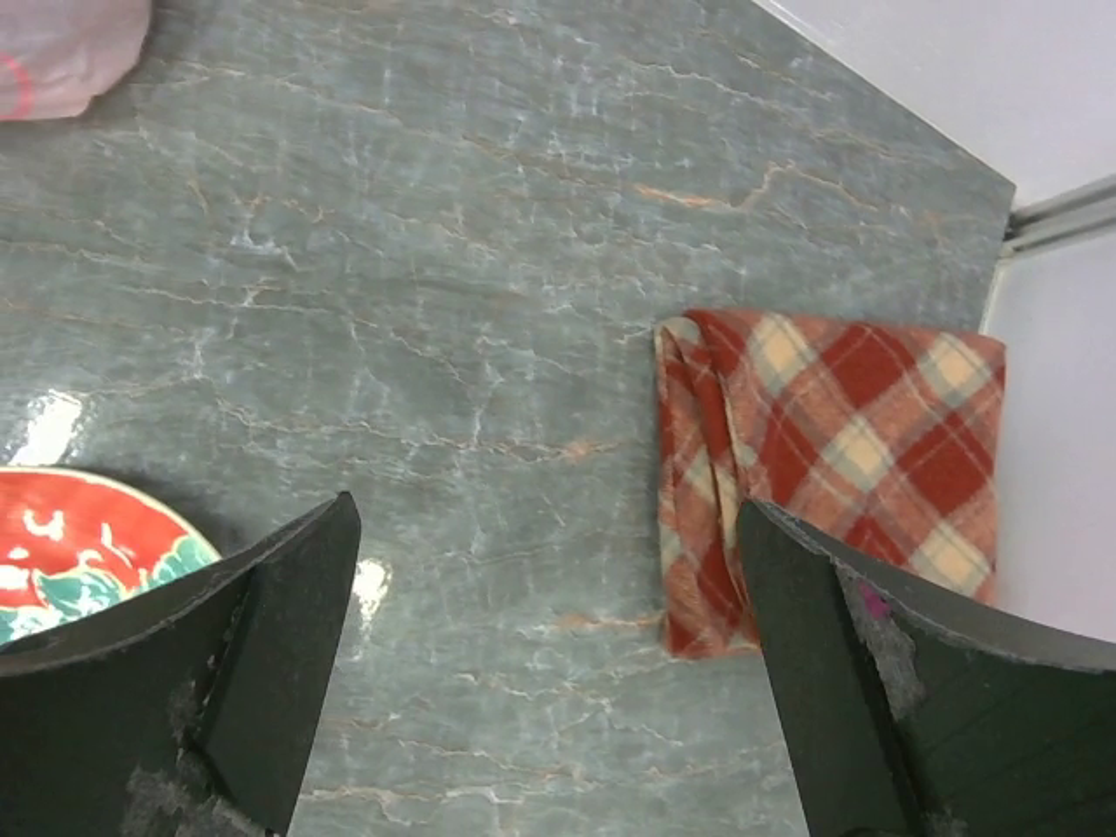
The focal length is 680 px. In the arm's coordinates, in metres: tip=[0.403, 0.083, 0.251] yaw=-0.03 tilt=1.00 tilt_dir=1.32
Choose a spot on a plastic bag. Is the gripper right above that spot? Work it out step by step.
Plastic bag: pixel (67, 51)
Spot straight below the gripper: (411, 497)
Gap right in the picture ~ -0.157 m
Gap up in the picture ~ 0.195 m
Picture right, in the arm's axes = (cos(yaw), sin(yaw)) = (cos(-0.03), sin(-0.03)) = (1.000, -0.030)
Picture up, in the arm's axes = (-sin(yaw), cos(yaw)) = (0.030, 1.000)
Move = gap right * picture right + gap up * picture up = -0.157 * (1.000, -0.030) + 0.195 * (0.030, 1.000) = (-0.151, 0.200) m
Goal = tip + move = (0.403, 0.083) + (-0.151, 0.200) = (0.252, 0.283) m
Length of the move = sqrt((-0.151)**2 + 0.200**2) = 0.251 m
Lined up (within 0.02 m)? 0.251 >= 0.02, so no
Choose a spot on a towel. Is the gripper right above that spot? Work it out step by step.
Towel: pixel (862, 426)
Spot straight below the gripper: (411, 497)
Gap right in the picture ~ 0.286 m
Gap up in the picture ~ 0.044 m
Picture right, in the arm's axes = (cos(yaw), sin(yaw)) = (cos(-0.03), sin(-0.03)) = (1.000, -0.030)
Picture up, in the arm's axes = (-sin(yaw), cos(yaw)) = (0.030, 1.000)
Move = gap right * picture right + gap up * picture up = 0.286 * (1.000, -0.030) + 0.044 * (0.030, 1.000) = (0.287, 0.035) m
Goal = tip + move = (0.403, 0.083) + (0.287, 0.035) = (0.690, 0.118) m
Length of the move = sqrt(0.287**2 + 0.035**2) = 0.289 m
Lined up (within 0.02 m)? 0.289 >= 0.02, so no
